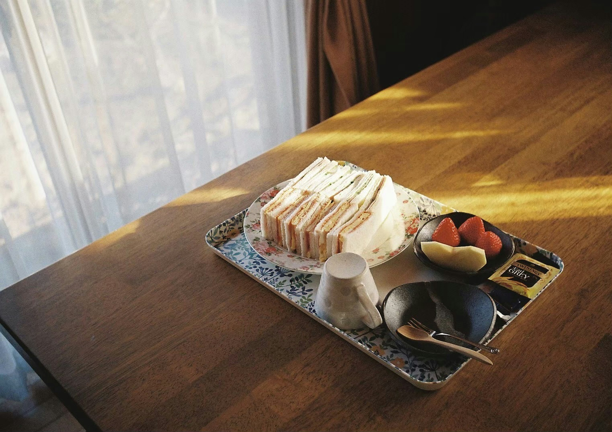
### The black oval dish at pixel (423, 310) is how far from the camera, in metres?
About 1.057 m.

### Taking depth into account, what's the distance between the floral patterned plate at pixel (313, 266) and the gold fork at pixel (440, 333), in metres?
About 0.196 m.

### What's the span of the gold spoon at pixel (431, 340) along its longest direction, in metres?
About 0.119 m.

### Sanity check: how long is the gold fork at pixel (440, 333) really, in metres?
About 0.114 m.

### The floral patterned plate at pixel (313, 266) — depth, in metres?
About 1.124 m.

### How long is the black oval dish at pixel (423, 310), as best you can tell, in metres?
About 0.138 m.

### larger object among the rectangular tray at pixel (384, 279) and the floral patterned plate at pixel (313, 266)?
The rectangular tray.

